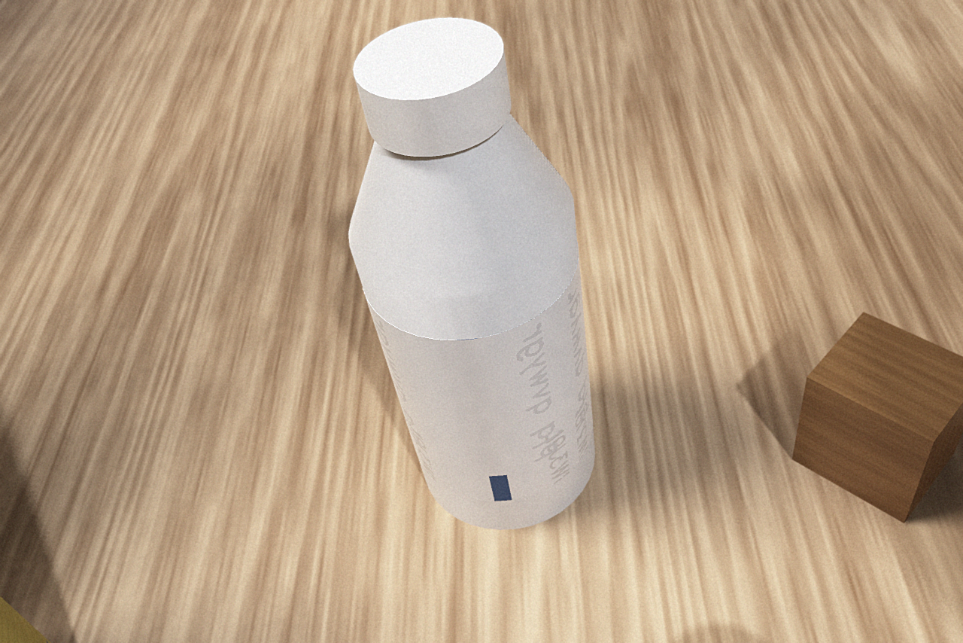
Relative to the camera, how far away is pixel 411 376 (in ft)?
0.72

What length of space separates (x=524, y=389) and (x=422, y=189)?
0.190 feet

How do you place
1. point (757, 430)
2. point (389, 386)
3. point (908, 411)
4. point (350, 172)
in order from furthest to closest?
point (350, 172) → point (389, 386) → point (757, 430) → point (908, 411)

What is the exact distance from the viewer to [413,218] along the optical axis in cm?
18.8

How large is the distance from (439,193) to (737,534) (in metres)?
0.13

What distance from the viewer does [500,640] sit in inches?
9.31

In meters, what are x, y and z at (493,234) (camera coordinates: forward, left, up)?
(0.188, -0.002, 0.018)

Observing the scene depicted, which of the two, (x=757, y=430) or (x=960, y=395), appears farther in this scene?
(x=757, y=430)

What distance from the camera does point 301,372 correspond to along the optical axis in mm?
311

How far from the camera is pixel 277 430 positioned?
11.63 inches

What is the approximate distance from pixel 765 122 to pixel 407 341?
22.6 cm

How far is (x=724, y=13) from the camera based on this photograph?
433 millimetres

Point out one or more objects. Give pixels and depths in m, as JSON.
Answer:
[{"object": "block", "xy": [882, 415], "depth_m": 0.224}]

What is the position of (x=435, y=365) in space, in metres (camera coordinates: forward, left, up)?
(0.210, 0.010, -0.010)

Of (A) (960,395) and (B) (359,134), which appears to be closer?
(A) (960,395)

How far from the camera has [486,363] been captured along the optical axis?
0.21 metres

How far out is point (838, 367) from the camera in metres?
0.24

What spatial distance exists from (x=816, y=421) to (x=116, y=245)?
27.8 centimetres
